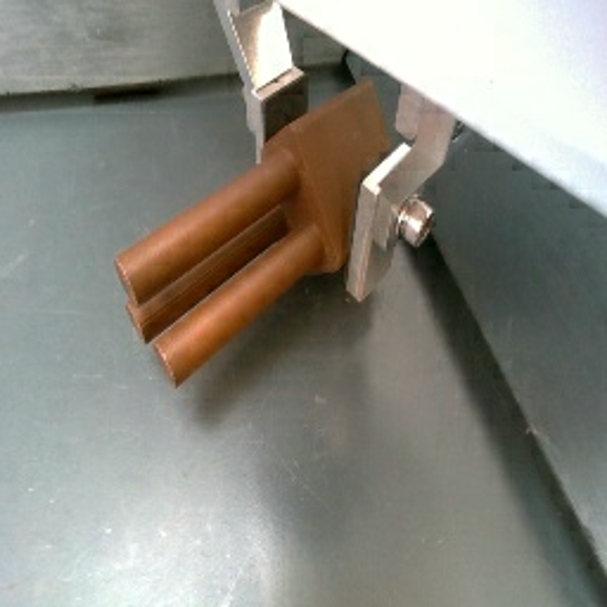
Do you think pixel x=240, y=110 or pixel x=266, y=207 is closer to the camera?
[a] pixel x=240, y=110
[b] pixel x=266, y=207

[b] pixel x=266, y=207

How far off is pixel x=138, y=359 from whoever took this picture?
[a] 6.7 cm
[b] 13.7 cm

[b] 13.7 cm

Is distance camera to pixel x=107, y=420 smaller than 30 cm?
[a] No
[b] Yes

[b] Yes

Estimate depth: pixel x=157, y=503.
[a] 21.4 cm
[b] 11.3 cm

[b] 11.3 cm

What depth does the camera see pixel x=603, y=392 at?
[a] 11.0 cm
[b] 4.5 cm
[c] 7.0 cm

[a] 11.0 cm

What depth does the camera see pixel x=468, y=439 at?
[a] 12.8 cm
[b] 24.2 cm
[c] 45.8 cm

[a] 12.8 cm

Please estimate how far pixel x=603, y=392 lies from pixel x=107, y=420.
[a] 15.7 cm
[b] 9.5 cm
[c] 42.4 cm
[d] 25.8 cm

[a] 15.7 cm

